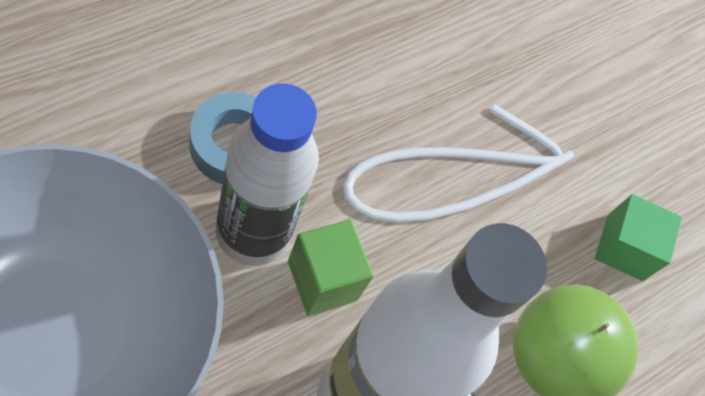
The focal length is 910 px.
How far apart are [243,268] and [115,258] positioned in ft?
0.245

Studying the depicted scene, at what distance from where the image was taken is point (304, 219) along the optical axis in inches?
22.18

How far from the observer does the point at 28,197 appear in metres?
0.509

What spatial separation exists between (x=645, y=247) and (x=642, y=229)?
0.040 ft

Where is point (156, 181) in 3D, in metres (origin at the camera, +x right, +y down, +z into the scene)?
(-0.108, -0.009, 0.501)

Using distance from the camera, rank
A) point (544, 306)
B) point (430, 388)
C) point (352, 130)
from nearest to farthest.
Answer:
point (430, 388) < point (544, 306) < point (352, 130)

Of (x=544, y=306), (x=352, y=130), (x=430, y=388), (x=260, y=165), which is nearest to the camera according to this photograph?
(x=430, y=388)

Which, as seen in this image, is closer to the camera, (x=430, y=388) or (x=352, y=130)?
(x=430, y=388)

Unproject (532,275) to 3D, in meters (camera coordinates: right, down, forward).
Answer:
(0.063, 0.027, 0.319)

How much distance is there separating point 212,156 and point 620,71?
0.309 meters

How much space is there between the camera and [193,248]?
0.500 m

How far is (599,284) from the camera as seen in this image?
0.586 meters

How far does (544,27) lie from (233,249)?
0.293m

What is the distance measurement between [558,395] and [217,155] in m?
0.243

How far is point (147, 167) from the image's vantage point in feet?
1.827

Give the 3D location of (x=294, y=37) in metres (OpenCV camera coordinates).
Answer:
(-0.039, -0.109, 0.617)

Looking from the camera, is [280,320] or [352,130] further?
[352,130]

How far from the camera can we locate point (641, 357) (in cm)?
57.0

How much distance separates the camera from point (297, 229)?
0.560 metres

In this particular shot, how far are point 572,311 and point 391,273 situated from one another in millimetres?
114

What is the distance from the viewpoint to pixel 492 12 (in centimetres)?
65.9

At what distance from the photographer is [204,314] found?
48.8 centimetres

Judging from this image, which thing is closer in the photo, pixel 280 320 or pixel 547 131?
pixel 280 320
